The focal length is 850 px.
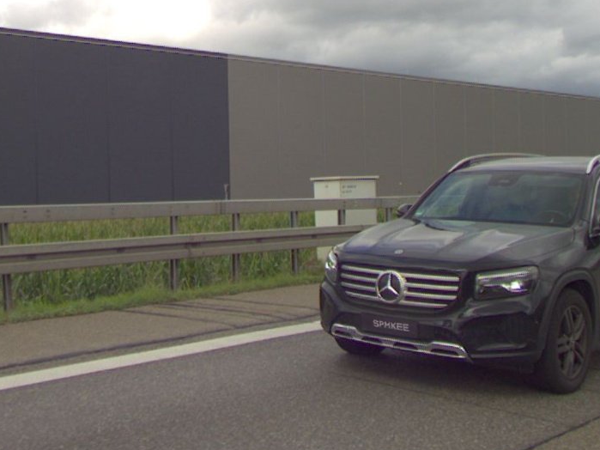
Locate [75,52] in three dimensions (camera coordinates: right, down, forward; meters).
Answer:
(-18.36, -13.61, 67.65)

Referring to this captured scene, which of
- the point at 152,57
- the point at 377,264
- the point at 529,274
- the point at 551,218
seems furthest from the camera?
the point at 152,57

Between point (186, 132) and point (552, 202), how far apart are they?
229 feet

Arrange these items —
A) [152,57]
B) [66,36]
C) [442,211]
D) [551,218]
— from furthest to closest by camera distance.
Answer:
1. [152,57]
2. [66,36]
3. [551,218]
4. [442,211]

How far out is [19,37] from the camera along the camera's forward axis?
63.2m

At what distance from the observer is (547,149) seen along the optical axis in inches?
368

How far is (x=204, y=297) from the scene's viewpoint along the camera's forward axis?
10526mm

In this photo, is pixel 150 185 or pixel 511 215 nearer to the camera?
pixel 511 215

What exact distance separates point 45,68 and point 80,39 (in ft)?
14.2

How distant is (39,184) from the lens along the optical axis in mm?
65172

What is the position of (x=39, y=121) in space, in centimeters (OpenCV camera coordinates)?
(-2055, -781, 6498)

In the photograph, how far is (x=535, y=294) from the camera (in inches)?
248

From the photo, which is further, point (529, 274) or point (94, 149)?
point (94, 149)

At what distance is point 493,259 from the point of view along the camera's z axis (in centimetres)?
640

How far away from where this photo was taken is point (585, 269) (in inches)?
253

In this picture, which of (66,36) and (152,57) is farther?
(152,57)

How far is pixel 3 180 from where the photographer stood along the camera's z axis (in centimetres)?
6250

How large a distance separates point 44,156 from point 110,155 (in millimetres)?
6858

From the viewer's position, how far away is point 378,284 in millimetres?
6843

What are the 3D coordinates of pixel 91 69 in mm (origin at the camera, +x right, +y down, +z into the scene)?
(-17320, -12458, 68881)

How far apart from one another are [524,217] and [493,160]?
2.12 feet

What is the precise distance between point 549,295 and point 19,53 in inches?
2482

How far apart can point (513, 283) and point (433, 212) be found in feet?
5.66
